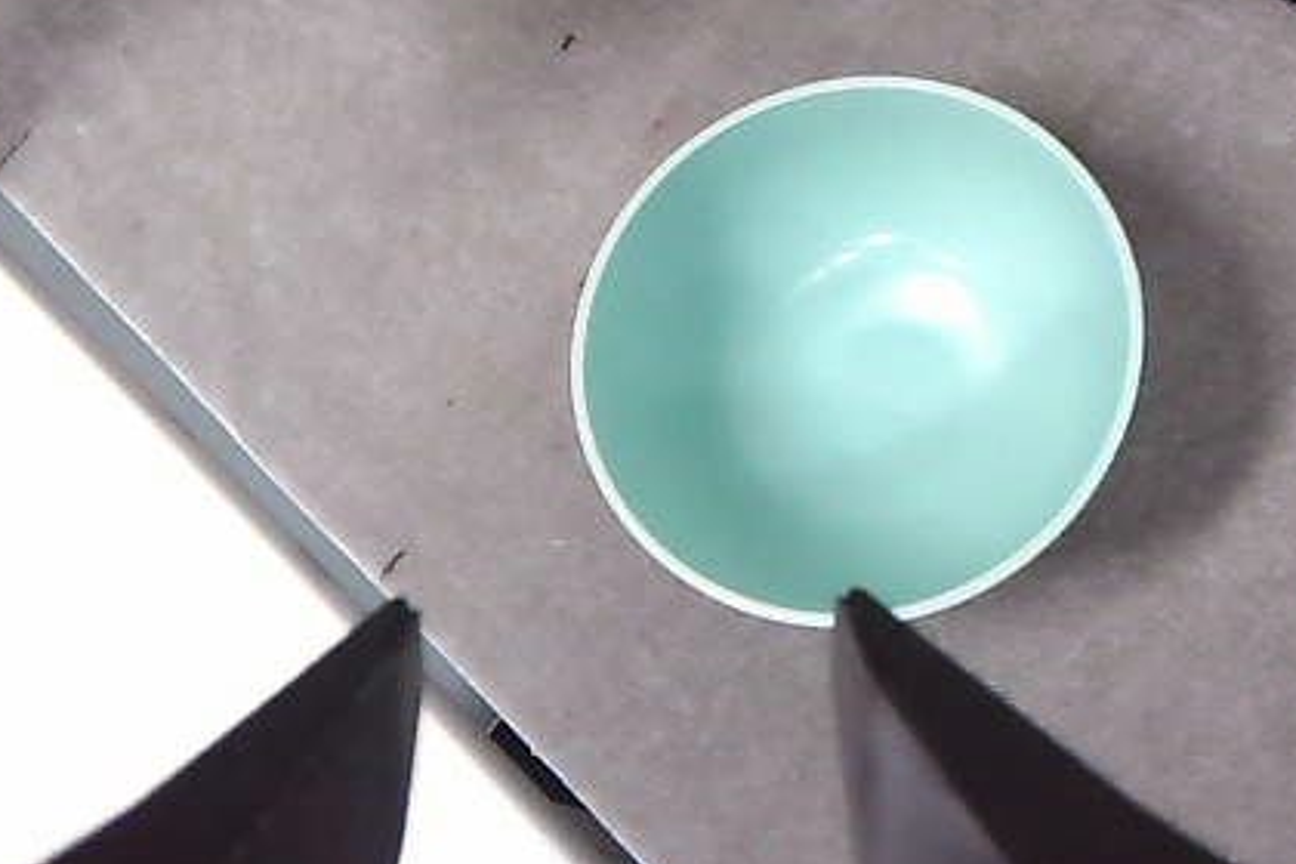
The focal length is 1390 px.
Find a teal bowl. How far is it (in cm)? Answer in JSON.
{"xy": [859, 319], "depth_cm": 34.5}
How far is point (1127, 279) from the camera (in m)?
0.282
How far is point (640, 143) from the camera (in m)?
0.388
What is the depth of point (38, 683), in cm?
40.7
